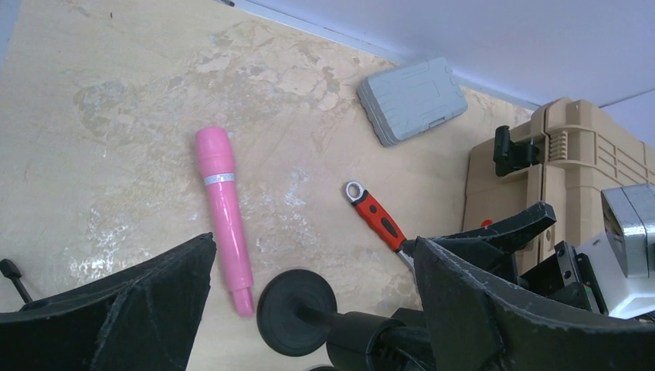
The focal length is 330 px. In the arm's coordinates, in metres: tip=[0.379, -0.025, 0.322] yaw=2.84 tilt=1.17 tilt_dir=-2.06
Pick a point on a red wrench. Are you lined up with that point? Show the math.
Red wrench: at (377, 216)
Where the gripper would land if it went straight down: (222, 269)
Gap right in the image ≈ 0.220 m
Gap up in the image ≈ 0.085 m
Image right, in the arm's axes = (cos(yaw), sin(yaw)) = (cos(2.84), sin(2.84)) = (-0.955, 0.297)
Image up, in the arm's axes = (-sin(yaw), cos(yaw)) = (-0.297, -0.955)
Move = gap right × image right + gap up × image up = 0.220 × (-0.955, 0.297) + 0.085 × (-0.297, -0.955) = (-0.235, -0.016) m
Goal = tip + move = (0.379, -0.025) + (-0.235, -0.016) = (0.144, -0.041) m
Length of the move = √((-0.235)² + (-0.016)²) = 0.236 m
Lined up (within 0.02 m)? 0.236 ≥ 0.02, so no
